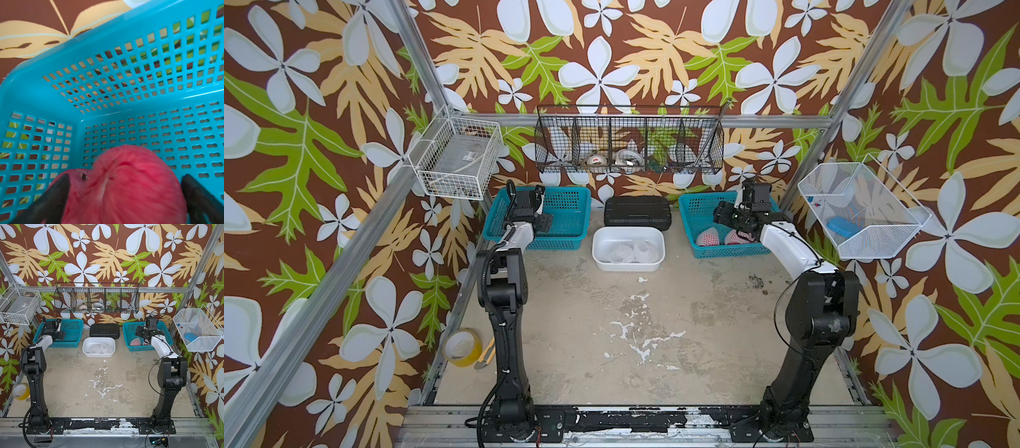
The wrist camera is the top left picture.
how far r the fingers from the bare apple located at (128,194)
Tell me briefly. 0.9in from the fingertips.
